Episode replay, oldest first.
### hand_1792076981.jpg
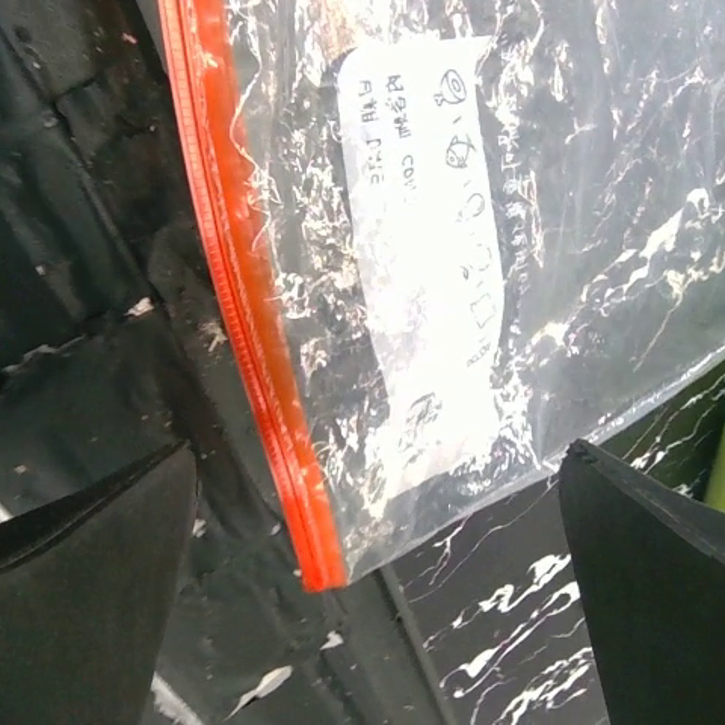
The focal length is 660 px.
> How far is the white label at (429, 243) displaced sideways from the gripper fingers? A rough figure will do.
0.02 m right
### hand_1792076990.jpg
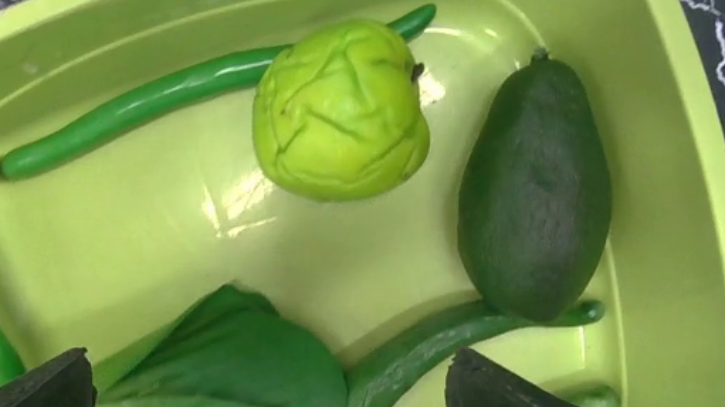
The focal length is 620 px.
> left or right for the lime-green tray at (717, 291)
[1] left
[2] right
2
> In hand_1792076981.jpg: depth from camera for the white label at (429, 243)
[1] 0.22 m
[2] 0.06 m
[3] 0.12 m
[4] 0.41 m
1
